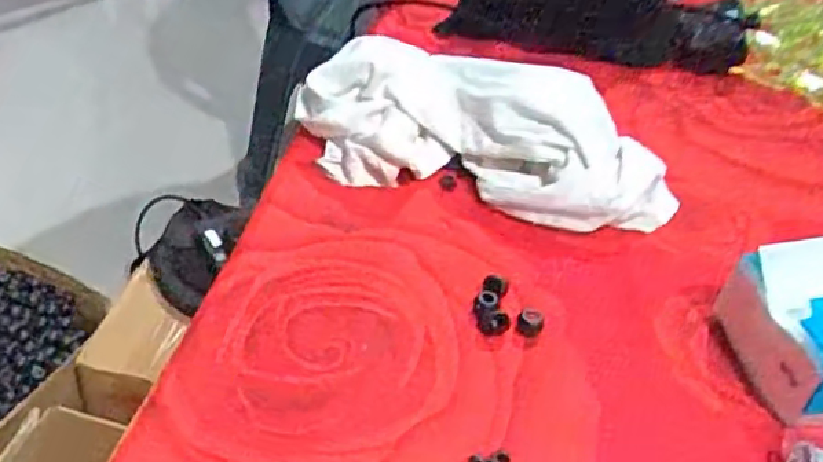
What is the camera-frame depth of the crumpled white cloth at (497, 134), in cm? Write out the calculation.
Edges: (296, 97), (665, 172)
Actual size across the line of sight ≈ 26.3 cm
Size in the image = √((665 - 296)² + (172 - 97)²) = 377 px
Focal length ≈ 800 px
Distance = focal length × actual size / size in the image = 800 × 26.3 / 377 = 55.8 cm
